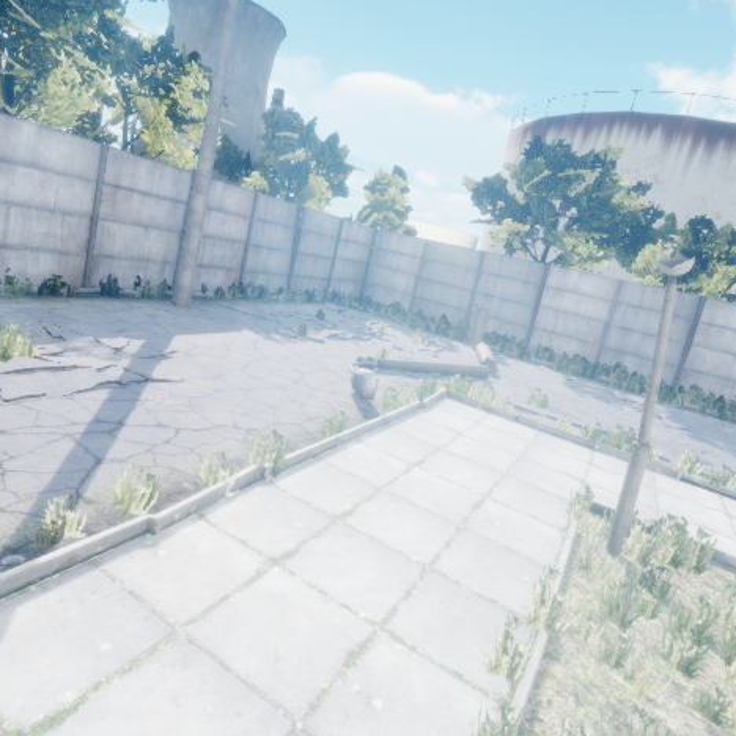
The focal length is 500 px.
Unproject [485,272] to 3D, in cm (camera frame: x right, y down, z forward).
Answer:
(536, -444, 2275)

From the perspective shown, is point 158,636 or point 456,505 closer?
point 158,636

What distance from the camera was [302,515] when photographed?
5.18m

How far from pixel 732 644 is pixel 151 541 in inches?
191

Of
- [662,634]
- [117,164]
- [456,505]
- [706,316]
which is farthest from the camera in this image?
[706,316]

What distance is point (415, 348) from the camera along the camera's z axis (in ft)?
51.6

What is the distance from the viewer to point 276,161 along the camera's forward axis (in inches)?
940

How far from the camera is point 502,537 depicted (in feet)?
18.7

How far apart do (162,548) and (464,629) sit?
2.50 meters

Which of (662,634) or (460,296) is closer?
(662,634)

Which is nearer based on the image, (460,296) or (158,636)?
(158,636)

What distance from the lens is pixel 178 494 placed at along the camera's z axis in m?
5.01

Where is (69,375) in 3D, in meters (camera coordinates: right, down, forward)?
(-4.21, 0.07, 7.12)

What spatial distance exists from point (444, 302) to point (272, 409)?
1734 cm

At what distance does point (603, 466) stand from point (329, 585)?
630 cm

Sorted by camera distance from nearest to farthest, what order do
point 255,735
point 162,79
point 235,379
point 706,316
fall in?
point 255,735, point 235,379, point 162,79, point 706,316

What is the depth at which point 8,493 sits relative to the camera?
4428 millimetres

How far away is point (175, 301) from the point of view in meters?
13.7

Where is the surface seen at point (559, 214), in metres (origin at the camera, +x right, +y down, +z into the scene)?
(9.20, -7.46, 23.71)

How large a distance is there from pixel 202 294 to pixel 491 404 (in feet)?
32.7

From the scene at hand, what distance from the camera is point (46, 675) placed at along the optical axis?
2988 mm

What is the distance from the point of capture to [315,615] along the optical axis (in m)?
3.91

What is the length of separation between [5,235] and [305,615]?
37.5 feet
